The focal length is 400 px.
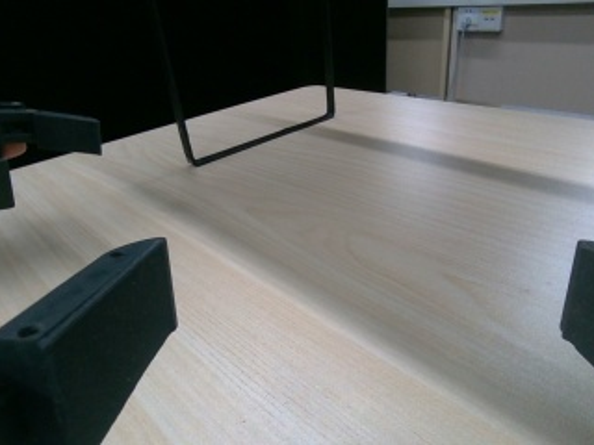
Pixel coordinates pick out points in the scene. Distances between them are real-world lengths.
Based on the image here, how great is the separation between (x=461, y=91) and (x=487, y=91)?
110 mm

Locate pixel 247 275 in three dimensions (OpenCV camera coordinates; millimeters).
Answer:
(-27, 30, 233)

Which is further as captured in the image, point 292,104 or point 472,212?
point 292,104

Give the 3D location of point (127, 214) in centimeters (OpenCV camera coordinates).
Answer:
(-12.7, -0.6, 31.4)

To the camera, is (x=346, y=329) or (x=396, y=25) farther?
(x=396, y=25)

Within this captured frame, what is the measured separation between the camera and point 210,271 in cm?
24.0

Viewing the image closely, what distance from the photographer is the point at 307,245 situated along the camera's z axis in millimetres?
255

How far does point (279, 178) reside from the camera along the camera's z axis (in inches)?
13.35

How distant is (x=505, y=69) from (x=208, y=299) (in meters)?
1.610

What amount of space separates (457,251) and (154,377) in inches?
6.81

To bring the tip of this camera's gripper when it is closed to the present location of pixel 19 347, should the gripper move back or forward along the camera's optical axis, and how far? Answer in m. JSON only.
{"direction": "back", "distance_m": 0.053}

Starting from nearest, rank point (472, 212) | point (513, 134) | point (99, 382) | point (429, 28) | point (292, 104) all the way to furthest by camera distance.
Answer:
point (99, 382)
point (472, 212)
point (513, 134)
point (292, 104)
point (429, 28)

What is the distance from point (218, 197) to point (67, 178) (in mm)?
159

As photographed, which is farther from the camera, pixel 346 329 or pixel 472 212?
pixel 472 212

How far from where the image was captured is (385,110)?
483 millimetres

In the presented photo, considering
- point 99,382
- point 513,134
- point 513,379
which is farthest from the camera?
point 513,134

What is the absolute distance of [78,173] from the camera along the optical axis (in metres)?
0.391

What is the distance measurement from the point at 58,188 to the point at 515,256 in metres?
0.362

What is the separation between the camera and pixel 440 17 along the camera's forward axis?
1.483 meters

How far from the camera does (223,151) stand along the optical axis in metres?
0.392

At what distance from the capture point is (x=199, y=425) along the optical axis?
0.155m

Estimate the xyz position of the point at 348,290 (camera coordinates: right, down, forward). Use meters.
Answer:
(0.028, 0.036, 0.215)

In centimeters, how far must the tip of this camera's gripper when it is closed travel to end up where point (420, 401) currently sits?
8.2

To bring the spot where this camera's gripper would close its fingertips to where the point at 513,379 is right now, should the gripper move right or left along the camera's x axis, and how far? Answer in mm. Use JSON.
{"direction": "right", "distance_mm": 71}

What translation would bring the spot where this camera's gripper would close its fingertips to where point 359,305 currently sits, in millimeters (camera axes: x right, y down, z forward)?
(14, 34, 93)

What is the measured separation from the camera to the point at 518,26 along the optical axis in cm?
135.8

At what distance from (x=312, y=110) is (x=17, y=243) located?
33.7cm
